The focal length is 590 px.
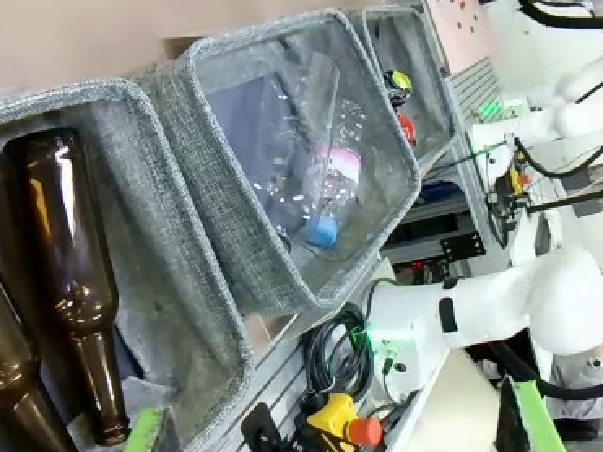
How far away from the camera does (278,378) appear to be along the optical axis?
774 millimetres

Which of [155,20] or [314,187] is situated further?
[314,187]

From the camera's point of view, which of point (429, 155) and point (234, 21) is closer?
point (234, 21)

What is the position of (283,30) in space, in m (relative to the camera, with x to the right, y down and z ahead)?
(-0.017, -0.184, 0.532)

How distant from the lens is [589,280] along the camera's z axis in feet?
2.533

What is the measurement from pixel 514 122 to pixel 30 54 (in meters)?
1.838

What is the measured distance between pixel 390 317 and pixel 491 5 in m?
2.646

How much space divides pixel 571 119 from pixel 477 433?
1.193 meters

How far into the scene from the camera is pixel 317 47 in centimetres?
63.7

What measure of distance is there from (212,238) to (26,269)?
0.141 m

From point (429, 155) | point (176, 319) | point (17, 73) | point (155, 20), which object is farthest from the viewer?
point (429, 155)

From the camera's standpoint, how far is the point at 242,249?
42.8 cm

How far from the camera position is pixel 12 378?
27.4cm

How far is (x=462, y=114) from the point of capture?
1935 millimetres

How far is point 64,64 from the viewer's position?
400mm

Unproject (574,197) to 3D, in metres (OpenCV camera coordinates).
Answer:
(1.106, -0.124, 2.215)

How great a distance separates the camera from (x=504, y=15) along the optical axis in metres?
3.003

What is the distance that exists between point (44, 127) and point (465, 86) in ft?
6.200

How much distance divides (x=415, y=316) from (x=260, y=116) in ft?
1.571

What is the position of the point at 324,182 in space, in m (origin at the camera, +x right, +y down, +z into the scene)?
(0.026, -0.049, 0.664)

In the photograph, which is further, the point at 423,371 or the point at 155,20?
the point at 423,371

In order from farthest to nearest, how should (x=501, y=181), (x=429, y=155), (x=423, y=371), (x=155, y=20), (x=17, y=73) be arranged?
(x=501, y=181) → (x=423, y=371) → (x=429, y=155) → (x=155, y=20) → (x=17, y=73)

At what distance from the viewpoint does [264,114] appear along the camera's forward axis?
0.605 metres
